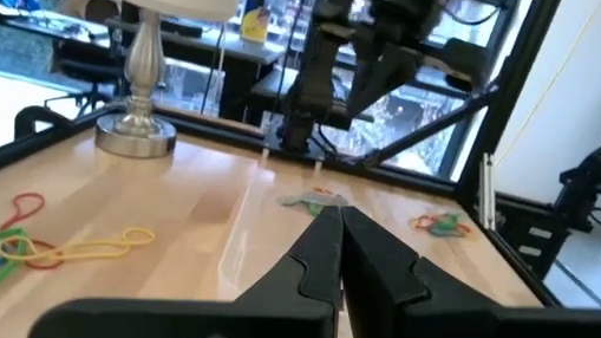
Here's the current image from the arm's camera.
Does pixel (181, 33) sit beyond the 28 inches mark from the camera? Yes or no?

Yes

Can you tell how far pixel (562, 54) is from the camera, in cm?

260.9 centimetres

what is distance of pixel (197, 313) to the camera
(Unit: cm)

3.5 centimetres

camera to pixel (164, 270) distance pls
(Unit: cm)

37.9 centimetres

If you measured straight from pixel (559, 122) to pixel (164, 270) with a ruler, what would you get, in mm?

3178 millimetres

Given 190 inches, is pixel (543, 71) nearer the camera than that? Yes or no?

Yes

